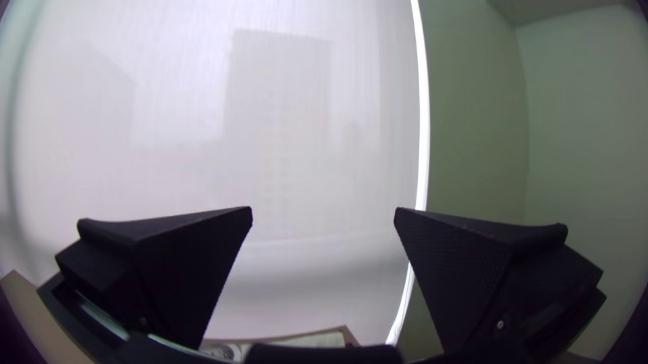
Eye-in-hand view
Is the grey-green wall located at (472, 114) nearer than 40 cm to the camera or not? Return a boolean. False
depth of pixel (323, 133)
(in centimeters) 52.7 cm
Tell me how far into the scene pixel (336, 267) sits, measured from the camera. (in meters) 0.556 m
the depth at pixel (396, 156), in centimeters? 60.8 cm
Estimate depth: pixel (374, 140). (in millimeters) 579 mm
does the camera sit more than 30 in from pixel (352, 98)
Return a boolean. False
